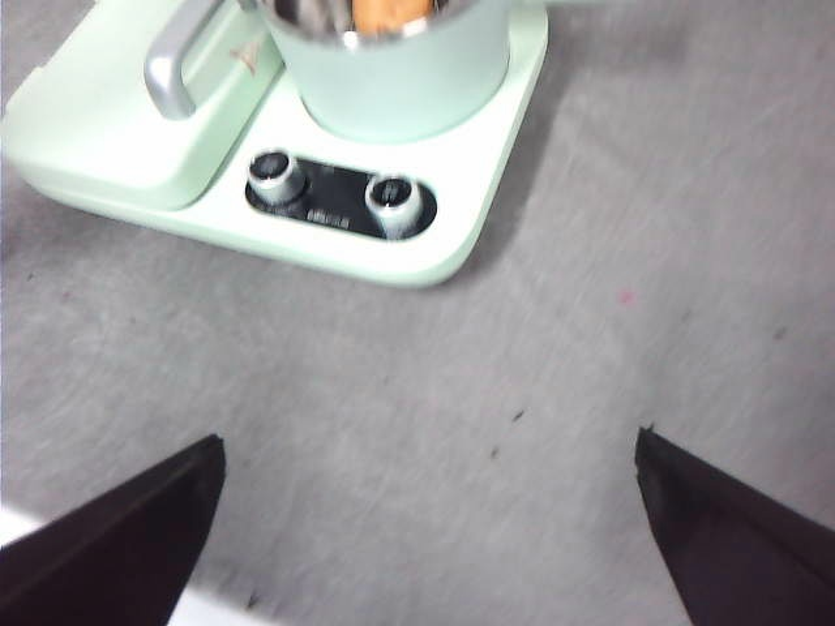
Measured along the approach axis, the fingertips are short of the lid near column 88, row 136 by 31.1 cm.
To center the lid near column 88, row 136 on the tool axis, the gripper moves 23.0 cm to the left and 3.8 cm up.
